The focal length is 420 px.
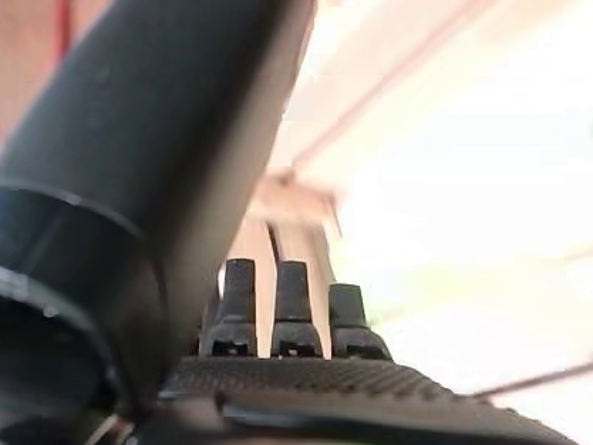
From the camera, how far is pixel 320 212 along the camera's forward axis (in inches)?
17.09

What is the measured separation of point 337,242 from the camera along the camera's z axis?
429 millimetres

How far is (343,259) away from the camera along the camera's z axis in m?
0.423

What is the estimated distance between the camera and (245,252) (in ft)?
1.209

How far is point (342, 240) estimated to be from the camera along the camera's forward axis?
0.431 metres
